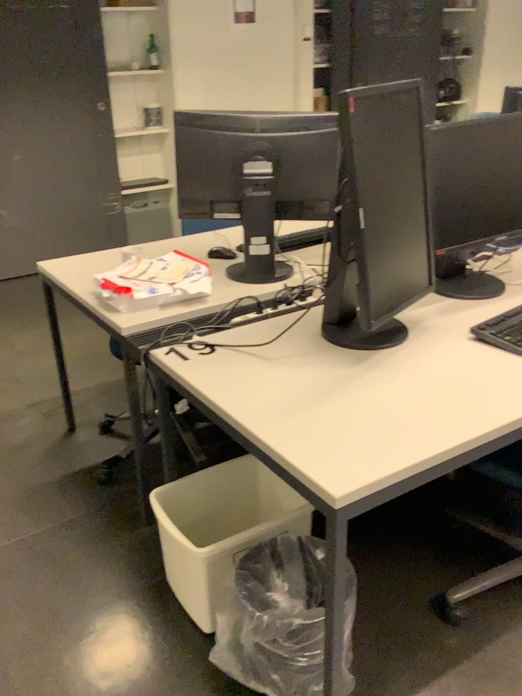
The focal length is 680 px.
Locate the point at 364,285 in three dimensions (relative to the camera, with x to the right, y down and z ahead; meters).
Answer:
(0.25, -0.15, 1.67)

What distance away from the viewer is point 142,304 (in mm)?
2091

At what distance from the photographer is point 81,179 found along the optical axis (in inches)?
192

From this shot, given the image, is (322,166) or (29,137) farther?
(29,137)

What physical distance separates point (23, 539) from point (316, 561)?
103 centimetres

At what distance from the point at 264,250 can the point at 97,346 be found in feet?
5.00

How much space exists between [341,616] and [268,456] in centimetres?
51

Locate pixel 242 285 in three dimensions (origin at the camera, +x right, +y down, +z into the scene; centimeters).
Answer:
(-6, -21, 231)

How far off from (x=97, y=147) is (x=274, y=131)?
301 centimetres

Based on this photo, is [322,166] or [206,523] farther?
[322,166]

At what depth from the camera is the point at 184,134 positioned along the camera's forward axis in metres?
2.27

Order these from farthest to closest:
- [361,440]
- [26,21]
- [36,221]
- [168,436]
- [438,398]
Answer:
[36,221], [26,21], [168,436], [438,398], [361,440]

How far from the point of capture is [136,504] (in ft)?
7.81

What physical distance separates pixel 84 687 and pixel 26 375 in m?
1.93

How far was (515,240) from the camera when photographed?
2726 millimetres

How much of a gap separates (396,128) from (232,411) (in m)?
0.84

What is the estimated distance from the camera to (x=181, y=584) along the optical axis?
6.04 feet

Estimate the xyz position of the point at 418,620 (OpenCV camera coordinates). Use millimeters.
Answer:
(443, 764, 1893)

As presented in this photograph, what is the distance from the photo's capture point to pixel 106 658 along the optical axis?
179cm

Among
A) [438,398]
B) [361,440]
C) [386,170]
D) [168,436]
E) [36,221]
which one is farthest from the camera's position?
[36,221]

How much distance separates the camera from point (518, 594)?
198 cm

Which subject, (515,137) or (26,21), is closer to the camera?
(515,137)

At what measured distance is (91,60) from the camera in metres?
4.63
